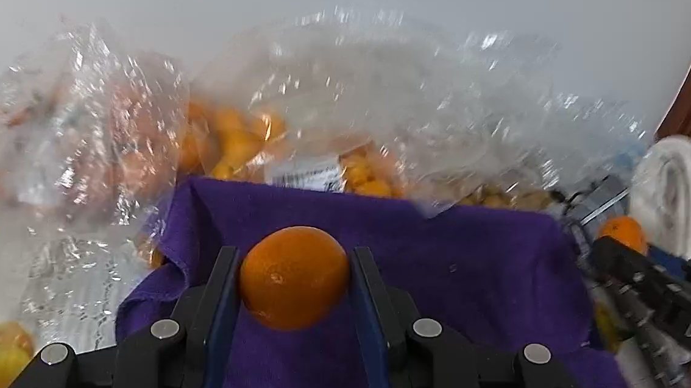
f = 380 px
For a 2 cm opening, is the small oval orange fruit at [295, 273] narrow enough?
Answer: No
